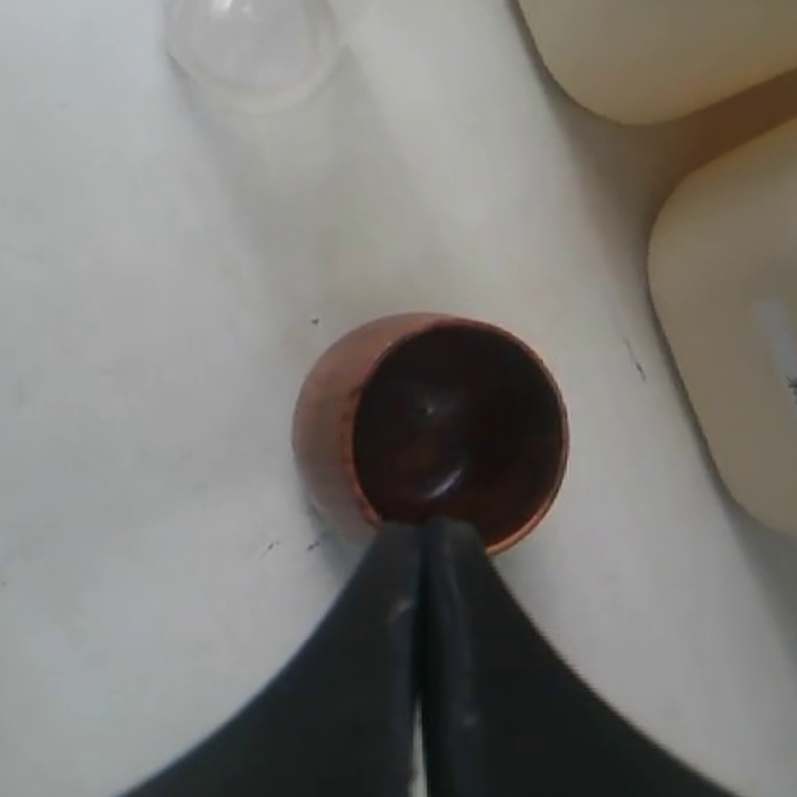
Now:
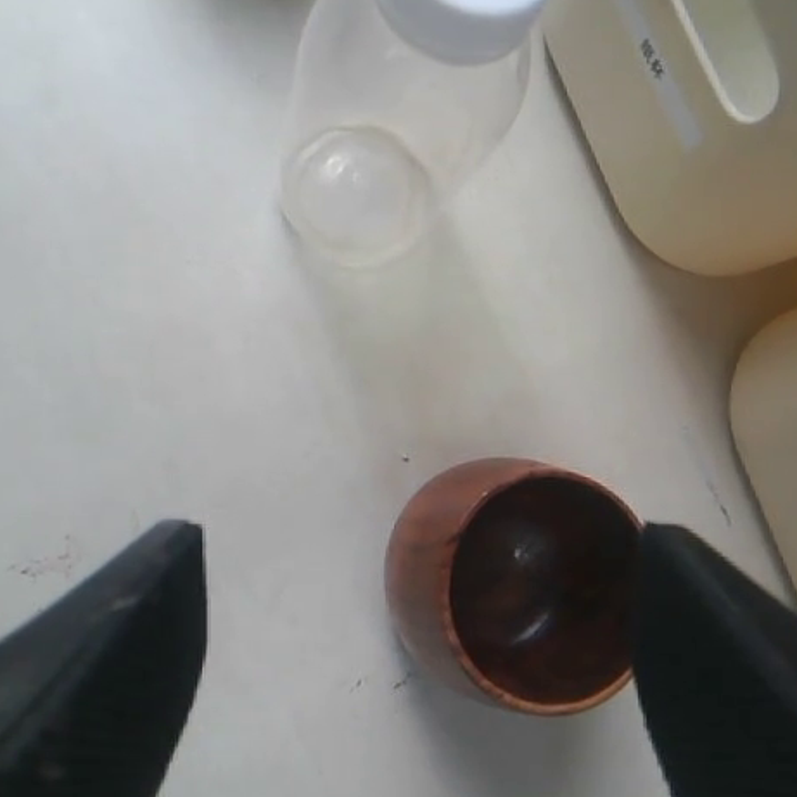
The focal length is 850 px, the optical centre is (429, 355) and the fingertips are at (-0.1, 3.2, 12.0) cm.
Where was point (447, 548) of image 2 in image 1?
[350, 401]
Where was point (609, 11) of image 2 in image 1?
out of view
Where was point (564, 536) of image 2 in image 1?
[475, 389]
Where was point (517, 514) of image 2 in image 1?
[428, 368]
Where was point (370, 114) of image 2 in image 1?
out of view
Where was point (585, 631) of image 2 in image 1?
[496, 483]
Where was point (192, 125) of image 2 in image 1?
out of view
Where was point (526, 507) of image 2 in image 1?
[436, 360]
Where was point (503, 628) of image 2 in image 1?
[416, 485]
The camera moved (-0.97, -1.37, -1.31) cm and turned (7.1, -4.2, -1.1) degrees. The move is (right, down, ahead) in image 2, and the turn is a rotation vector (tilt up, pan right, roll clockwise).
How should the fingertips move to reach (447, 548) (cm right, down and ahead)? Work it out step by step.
Match in image 1: (350, 401)
Lens distortion: small
With the camera's turn undone = (350, 401) rotated by (-7.1, 4.2, 1.1) degrees = (410, 507)
Shift in y = 507 - 548 = -41 px
Pixels from centre = 507 - 355 = 152 px
Depth = (focal length × move down - pixels from centre × move ahead) / shift = (850 × (-1.37) - 152 × (-1.31)) / (-41) = (-1164.5 - (-199.12)) / (-41) = -965.38 / (-41) = 23.5 cm
Right of the camera = (x - centre x) × depth / focal length = (447 - 429) × 23.5 / 850 = 0.5 cm
Down from the camera = (y - centre y) × depth / focal length = (548 - 355) × 23.5 / 850 = 5.3 cm
From the fingertips = (right, down, depth) - fingertips = (0.5, 5.3, 23.5) - (-0.1, 3.2, 12.0) = (0.6, 2.1, 11.5) cm
Between the fingers? no
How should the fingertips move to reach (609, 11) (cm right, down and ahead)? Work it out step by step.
Match in image 1: out of view, so can't triangulate
Estimated depth ≈ 29.6 cm
Right of the camera = (x - centre x) × depth / focal length = (609 - 429) × 29.6 / 850 = 6.3 cm
Down from the camera = (y - centre y) × depth / focal length = (11 - 355) × 29.6 / 850 = -12.0 cm
From the fingertips = (right, down, depth) - fingertips = (6.3, -12.0, 29.6) - (-0.1, 3.2, 12.0) = (6.4, -15.2, 17.6) cm
Between the fingers? no
